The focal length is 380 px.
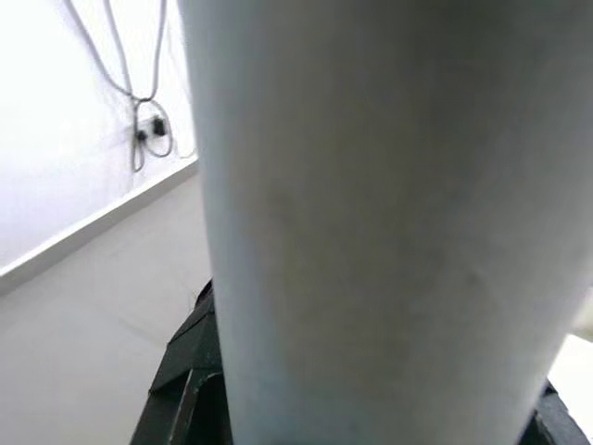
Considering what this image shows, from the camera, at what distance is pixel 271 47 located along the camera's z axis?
42 mm

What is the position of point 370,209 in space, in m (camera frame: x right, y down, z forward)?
(0.009, -0.001, 0.045)

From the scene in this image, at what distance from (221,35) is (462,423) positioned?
0.065 meters

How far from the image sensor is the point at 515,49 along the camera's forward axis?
0.129 ft

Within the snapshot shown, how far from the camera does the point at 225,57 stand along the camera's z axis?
0.044 meters

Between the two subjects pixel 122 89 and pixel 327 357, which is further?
pixel 122 89

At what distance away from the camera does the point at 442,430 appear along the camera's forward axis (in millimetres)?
59

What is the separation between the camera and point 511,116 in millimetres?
41

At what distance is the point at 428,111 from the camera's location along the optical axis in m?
0.041

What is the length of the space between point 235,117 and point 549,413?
0.069 m

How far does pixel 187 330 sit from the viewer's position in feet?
0.249

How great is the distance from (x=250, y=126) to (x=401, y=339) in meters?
0.035

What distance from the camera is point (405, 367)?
54 mm

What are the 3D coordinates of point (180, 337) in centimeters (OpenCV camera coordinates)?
(-2.3, 2.4, 7.5)

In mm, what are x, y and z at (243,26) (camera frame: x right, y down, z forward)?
(-6, -21, 42)

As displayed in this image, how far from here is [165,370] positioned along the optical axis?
0.067 metres

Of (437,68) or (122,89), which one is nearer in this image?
(437,68)

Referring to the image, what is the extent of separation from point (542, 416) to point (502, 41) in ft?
0.194

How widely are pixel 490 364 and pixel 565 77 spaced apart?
0.126ft

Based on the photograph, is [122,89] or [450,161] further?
[122,89]

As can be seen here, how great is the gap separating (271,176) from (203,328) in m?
0.039
